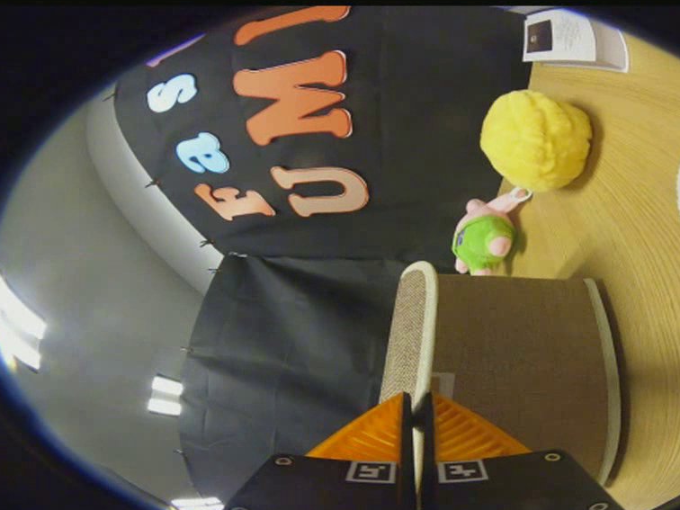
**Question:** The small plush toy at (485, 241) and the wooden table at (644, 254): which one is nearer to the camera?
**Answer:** Pretty sure it's the wooden table.

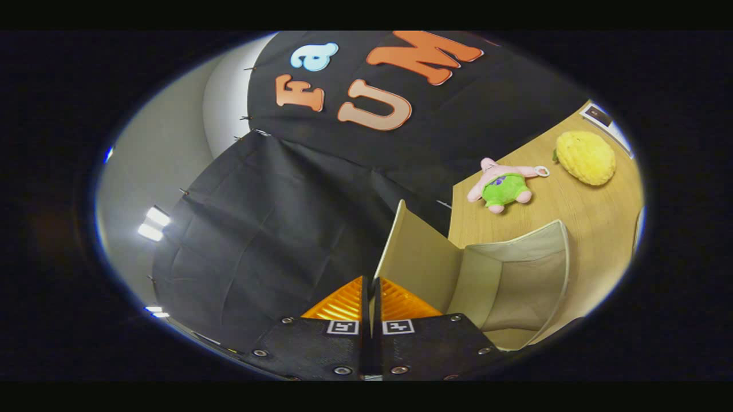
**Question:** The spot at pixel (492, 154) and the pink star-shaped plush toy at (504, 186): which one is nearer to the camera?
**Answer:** Pretty sure it's the pink star-shaped plush toy at (504, 186).

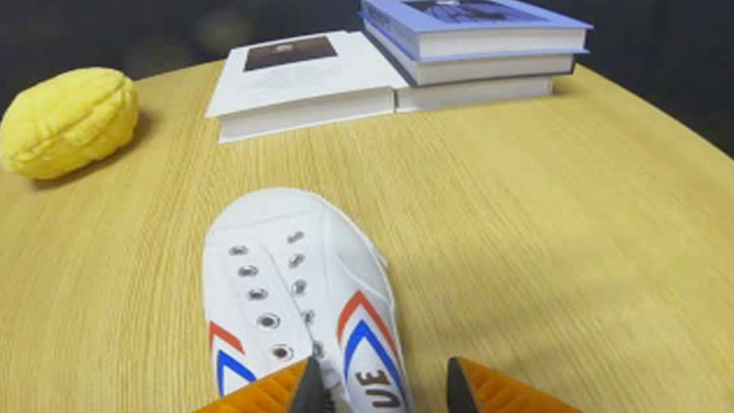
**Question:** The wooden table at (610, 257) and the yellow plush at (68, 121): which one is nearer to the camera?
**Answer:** Pretty sure it's the wooden table.

